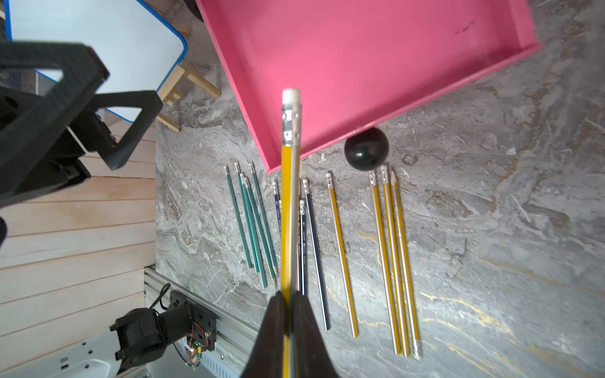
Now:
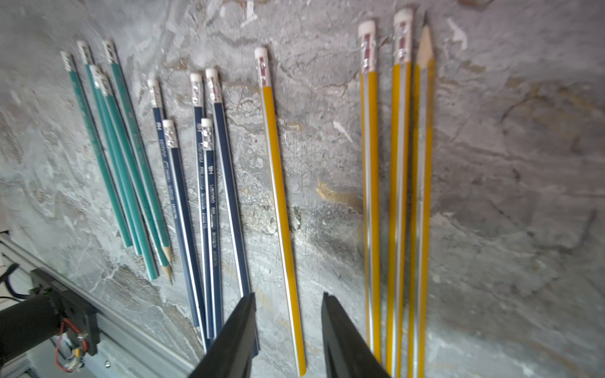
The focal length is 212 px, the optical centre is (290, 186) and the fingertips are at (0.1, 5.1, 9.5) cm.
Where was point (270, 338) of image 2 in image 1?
[336, 318]
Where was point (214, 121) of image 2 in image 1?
[306, 201]
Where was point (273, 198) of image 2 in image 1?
[336, 236]
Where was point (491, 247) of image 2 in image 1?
[434, 256]
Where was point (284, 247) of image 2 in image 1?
[342, 262]
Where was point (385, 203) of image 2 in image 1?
[387, 238]
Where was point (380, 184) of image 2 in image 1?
[384, 229]
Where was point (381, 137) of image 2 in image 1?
[382, 209]
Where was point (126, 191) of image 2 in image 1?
[253, 235]
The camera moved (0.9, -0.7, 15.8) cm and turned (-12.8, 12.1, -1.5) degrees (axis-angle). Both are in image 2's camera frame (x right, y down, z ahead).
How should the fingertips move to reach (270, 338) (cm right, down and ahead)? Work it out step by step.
Same point in image 1: (336, 318)
Lens distortion: small
Without the rotation = (336, 318) rotated by (12.8, -12.1, 1.5) degrees = (286, 258)
Shift in y = 258 - 338 = -80 px
Pixels from centre = 258 - 186 = 72 px
Depth = (focal length * move down - pixels from centre * move ahead) / shift = (212 * (-0.7) - 72 * 15.8) / (-80) = (-148.4 - 1137.6) / (-80) = -1286 / (-80) = 16.1 cm
Right of the camera: about -1.5 cm
Down from the camera: about 10.8 cm
From the fingertips = (right, down, depth) - fingertips = (-1.5, 10.8, 16.1) - (0.1, 5.1, 9.5) = (-1.6, 5.7, 6.6) cm
Would closing now pinch that exact spot? no
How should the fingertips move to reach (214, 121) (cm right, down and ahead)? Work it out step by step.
Same point in image 1: (306, 201)
Lens distortion: small
Without the rotation = (306, 201) rotated by (12.8, -12.1, 1.5) degrees = (261, 153)
Shift in x = 261 - 214 = 47 px
Pixels from centre = 261 - 290 = -29 px
Depth = (focal length * move right - pixels from centre * move ahead) / shift = (212 * 0.9 - (-29) * 15.8) / 47 = (190.8 - (-458.2)) / 47 = 649 / 47 = 13.8 cm
Right of the camera: about -5.0 cm
Down from the camera: about -4.0 cm
From the fingertips = (right, down, depth) - fingertips = (-5.0, -4.0, 13.8) - (0.1, 5.1, 9.5) = (-5.1, -9.1, 4.3) cm
Would closing now pinch that exact spot? no
